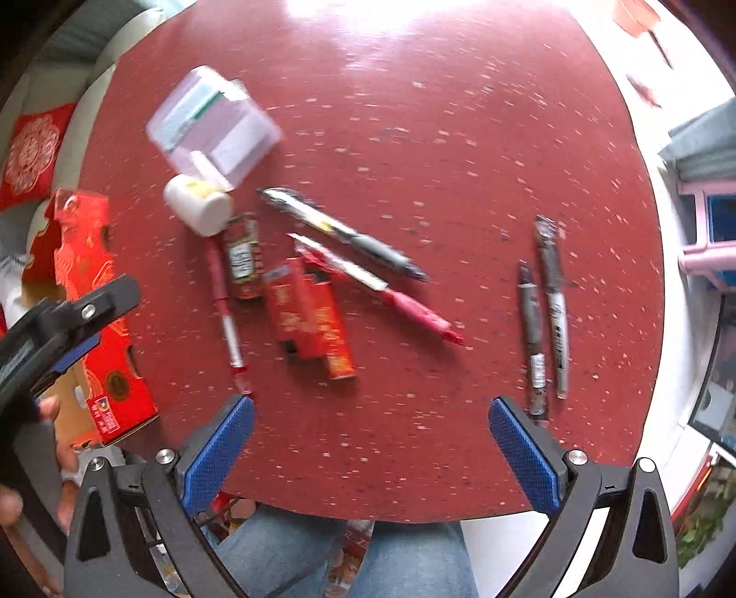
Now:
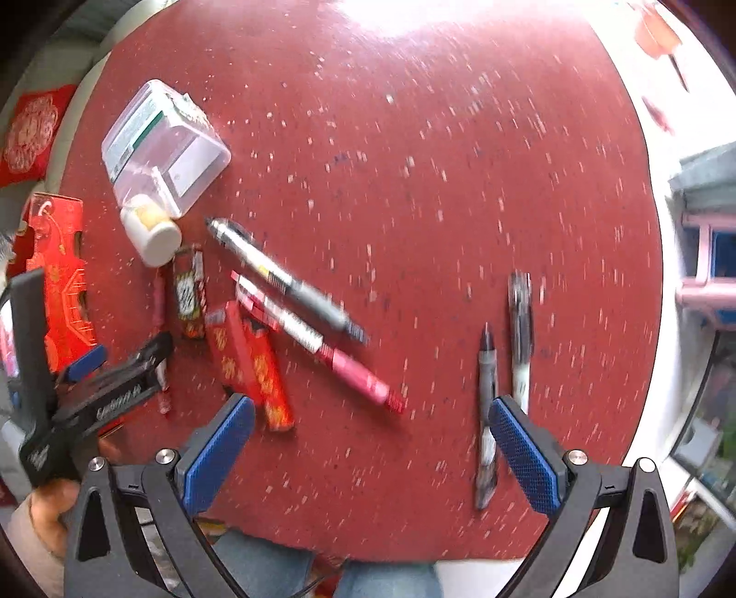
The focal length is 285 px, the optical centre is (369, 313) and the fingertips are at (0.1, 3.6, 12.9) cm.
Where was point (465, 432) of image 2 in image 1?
[516, 362]
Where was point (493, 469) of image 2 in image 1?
[544, 398]
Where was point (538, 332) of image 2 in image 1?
[565, 266]
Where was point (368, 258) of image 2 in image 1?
[417, 211]
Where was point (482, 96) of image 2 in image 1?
[492, 80]
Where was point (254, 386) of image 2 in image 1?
[316, 336]
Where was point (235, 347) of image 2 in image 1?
[300, 299]
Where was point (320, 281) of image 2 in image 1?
[377, 232]
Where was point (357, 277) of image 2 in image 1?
[409, 227]
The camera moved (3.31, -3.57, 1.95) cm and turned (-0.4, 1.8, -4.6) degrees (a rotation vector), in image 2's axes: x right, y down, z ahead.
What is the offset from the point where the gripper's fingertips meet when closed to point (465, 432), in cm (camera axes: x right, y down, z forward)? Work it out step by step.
In image 1: (516, 362)
Lens distortion: too large to triangulate
Depth by eye ≈ 16.7 cm
Right of the camera ≈ 6.2 cm
Down from the camera ≈ 7.7 cm
From the fingertips = (right, down, depth) − fingertips = (6.2, 7.7, 16.7) − (0.1, 3.6, 12.9) = (6.1, 4.1, 3.8) cm
Would closing now pinch that exact spot? no
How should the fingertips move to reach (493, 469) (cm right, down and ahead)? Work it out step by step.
In image 1: (544, 398)
Lens distortion: too large to triangulate
Depth by eye ≈ 16.6 cm
Right of the camera ≈ 8.8 cm
Down from the camera ≈ 11.0 cm
From the fingertips = (right, down, depth) − fingertips = (8.8, 11.0, 16.6) − (0.1, 3.6, 12.9) = (8.7, 7.4, 3.7) cm
Would closing now pinch that exact spot? no
